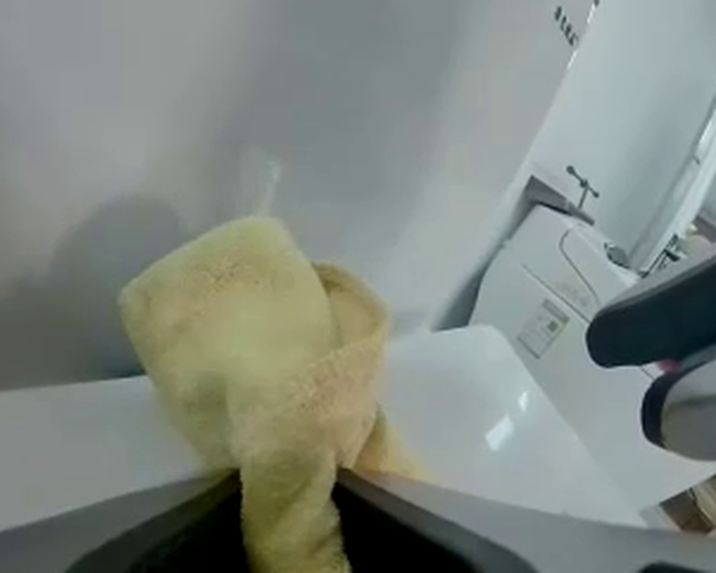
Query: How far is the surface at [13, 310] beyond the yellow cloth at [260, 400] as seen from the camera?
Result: 2.3 centimetres
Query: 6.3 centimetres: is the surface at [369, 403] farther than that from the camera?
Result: yes
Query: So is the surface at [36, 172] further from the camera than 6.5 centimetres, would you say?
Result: yes
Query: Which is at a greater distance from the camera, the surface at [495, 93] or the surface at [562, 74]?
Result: the surface at [562, 74]
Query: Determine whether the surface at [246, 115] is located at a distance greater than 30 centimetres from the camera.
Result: no
